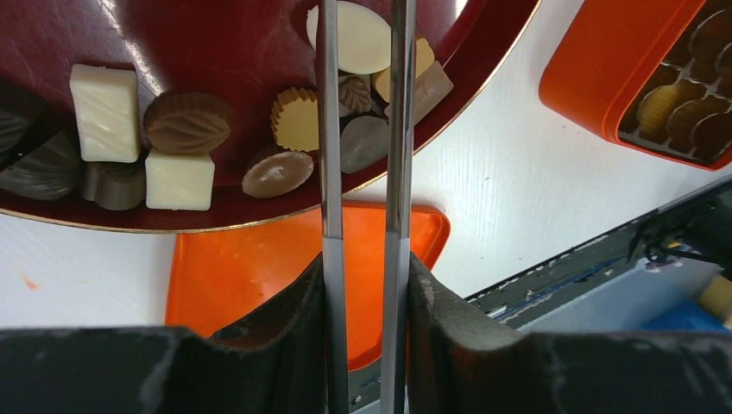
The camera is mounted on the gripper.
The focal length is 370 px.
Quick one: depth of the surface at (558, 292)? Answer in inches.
Around 18.0in.

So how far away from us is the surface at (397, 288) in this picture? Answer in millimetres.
Somewhere near 107mm.

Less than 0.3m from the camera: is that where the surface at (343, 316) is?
yes

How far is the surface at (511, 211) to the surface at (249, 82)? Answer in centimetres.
I get 24.0cm.

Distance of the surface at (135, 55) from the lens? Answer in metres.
Somewhere near 0.145m.

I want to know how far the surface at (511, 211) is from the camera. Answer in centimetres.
32.0cm.

